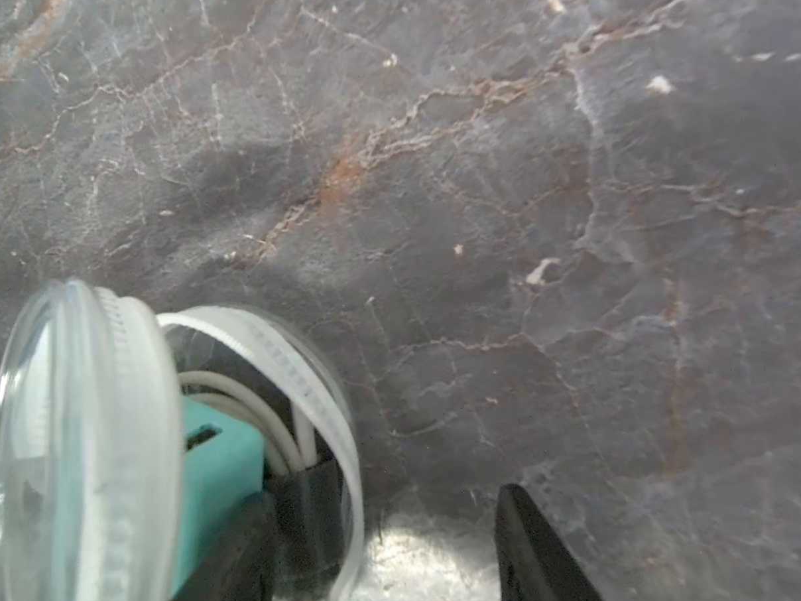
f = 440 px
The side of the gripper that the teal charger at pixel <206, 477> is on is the left.
